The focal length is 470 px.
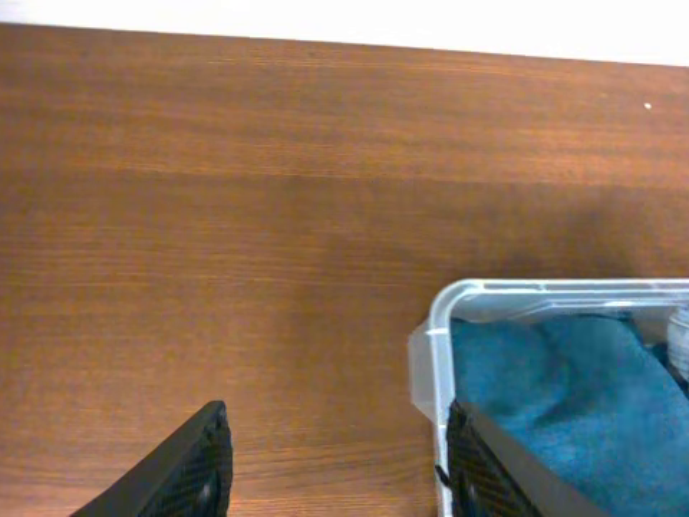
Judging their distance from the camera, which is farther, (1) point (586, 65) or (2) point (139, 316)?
(1) point (586, 65)

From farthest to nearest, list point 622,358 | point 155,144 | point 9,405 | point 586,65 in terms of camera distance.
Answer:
1. point 586,65
2. point 155,144
3. point 9,405
4. point 622,358

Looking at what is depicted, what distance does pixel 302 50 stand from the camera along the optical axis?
47.8cm

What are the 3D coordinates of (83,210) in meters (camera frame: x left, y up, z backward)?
(0.235, 0.043, -0.416)

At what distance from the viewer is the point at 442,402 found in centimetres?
27.9

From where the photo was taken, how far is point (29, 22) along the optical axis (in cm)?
44.7

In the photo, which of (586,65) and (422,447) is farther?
(586,65)

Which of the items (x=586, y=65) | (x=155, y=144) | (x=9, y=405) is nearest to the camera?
(x=9, y=405)

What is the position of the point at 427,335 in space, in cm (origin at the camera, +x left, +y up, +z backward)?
(-5.2, -4.8, -29.3)

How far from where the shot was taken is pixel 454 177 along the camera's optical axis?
18.31 inches

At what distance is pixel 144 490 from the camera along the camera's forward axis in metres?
0.061

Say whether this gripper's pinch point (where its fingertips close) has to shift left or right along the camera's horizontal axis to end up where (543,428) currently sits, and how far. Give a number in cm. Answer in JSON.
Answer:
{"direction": "right", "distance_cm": 12.9}

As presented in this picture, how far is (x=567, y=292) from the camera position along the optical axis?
296 millimetres

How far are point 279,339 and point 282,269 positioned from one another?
0.208 ft

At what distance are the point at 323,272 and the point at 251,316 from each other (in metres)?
0.076

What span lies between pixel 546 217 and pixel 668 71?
24.5cm

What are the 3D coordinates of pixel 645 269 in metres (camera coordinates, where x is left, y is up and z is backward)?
(-0.302, -0.011, -0.466)

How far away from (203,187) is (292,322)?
5.93 inches

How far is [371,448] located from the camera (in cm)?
39.9

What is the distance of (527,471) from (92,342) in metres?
0.408

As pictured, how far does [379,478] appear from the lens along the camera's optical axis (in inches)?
15.50

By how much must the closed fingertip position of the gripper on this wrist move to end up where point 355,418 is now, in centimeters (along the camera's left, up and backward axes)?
(-1.0, -10.5, -30.8)

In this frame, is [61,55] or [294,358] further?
[61,55]

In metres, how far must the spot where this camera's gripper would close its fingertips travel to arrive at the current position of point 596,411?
0.277

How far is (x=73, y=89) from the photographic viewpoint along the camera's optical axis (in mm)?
441

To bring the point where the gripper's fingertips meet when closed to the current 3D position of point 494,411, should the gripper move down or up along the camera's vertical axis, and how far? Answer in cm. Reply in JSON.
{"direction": "down", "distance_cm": 6.4}

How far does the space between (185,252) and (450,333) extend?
9.59 inches
